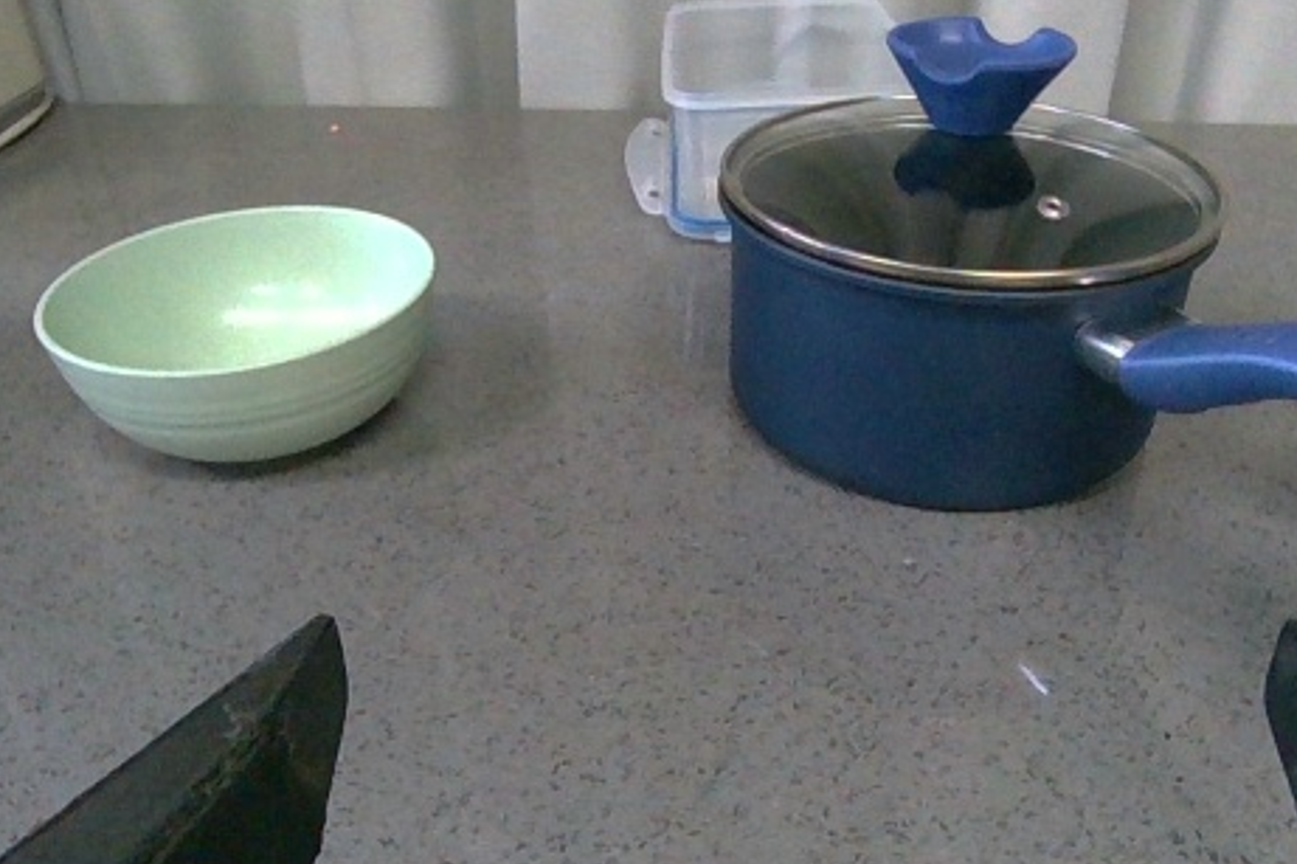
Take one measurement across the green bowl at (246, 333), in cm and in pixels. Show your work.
True span ≈ 12.6 cm
Edges: (37, 333), (426, 333)
Span in pixels = 426 − 37 = 389 px
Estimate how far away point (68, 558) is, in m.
0.355
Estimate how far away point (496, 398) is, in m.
0.437
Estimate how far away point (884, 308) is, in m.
0.338
